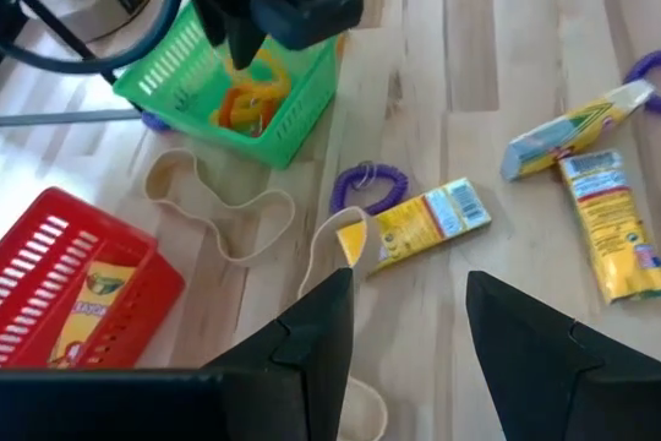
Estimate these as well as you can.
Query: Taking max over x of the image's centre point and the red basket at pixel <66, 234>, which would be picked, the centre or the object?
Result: The centre
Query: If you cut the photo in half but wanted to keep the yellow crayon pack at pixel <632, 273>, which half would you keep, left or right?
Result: Right
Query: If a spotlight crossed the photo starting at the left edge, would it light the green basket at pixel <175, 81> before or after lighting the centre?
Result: Before
